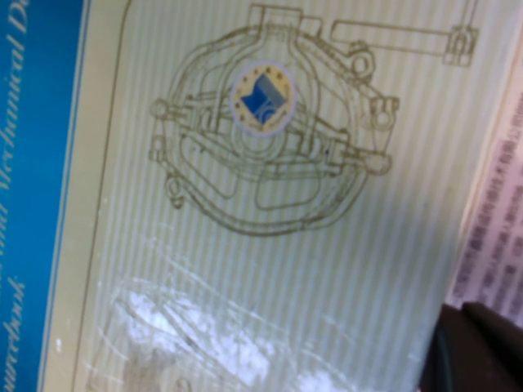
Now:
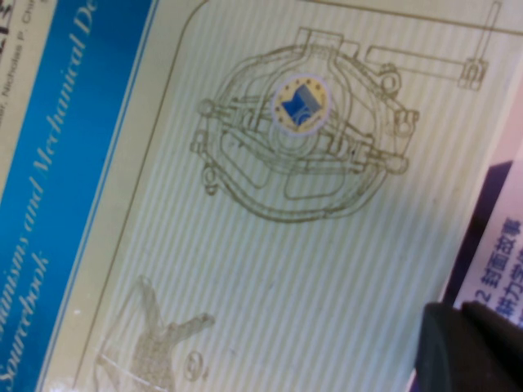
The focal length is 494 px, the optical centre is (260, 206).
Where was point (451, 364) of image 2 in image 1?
on the gripper
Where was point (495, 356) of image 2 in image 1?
on the gripper
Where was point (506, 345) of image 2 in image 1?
on the gripper
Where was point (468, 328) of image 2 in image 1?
on the gripper
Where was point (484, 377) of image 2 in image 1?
on the gripper
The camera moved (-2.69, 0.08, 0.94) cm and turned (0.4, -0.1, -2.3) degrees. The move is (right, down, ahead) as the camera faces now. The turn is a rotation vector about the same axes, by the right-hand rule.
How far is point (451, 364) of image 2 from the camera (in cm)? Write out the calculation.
In image 1: it moves with the camera, so can't triangulate
Depth by eye ~ 8.9 cm
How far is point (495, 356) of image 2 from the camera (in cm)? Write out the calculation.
In image 1: it moves with the camera, so can't triangulate
Depth by eye ~ 9.1 cm
